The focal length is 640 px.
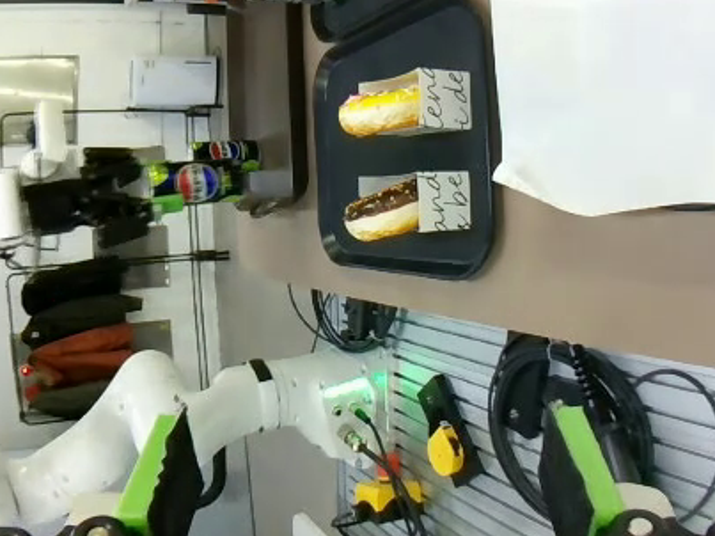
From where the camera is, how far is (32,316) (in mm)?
4281

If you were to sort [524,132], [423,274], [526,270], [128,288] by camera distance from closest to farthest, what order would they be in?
[524,132] → [526,270] → [423,274] → [128,288]

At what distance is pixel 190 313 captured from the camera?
200.06 inches

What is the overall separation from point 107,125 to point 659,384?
14.096 ft

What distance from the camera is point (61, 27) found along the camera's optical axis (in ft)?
12.67

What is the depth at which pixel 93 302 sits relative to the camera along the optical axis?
4564 millimetres

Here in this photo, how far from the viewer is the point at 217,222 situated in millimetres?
5093

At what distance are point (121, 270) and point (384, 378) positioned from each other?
4.15 meters

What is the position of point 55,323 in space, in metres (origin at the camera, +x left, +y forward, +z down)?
(2.236, 4.401, 0.429)

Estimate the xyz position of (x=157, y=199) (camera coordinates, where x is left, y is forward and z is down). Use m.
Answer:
(0.219, 0.675, -0.074)

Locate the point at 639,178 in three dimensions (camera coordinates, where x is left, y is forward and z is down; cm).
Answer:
(-18.0, 38.1, -5.6)

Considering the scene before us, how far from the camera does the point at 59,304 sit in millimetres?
4408

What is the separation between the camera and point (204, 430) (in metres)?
0.96

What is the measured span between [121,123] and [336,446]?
12.523 ft

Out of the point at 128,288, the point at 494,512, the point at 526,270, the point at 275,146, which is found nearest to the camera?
the point at 526,270

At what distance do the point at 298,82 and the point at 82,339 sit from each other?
4269 millimetres

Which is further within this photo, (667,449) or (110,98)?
(110,98)

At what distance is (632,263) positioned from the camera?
0.42 m

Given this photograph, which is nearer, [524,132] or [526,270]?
[524,132]

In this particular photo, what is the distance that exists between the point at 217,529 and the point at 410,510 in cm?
459.3

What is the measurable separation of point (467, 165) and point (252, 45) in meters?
0.61

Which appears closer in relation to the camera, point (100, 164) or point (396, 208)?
point (396, 208)

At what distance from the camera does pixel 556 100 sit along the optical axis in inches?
16.69
